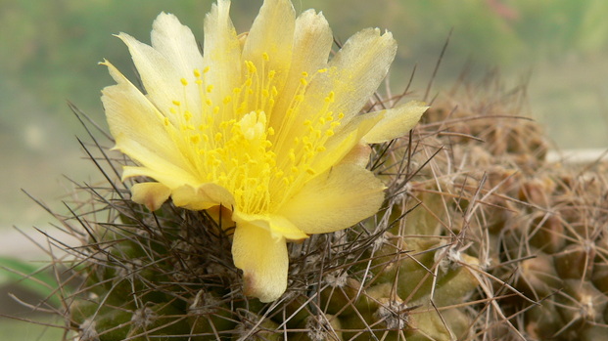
Question: how wide the flower center is (centimetres)?
Answer: 1.9 cm.

Question: Please determine how far apart the flower petal seen at x=304, y=60 and the flower center seen at x=252, y=136 are. Measure in centimetres.
Answer: 1.4 cm.

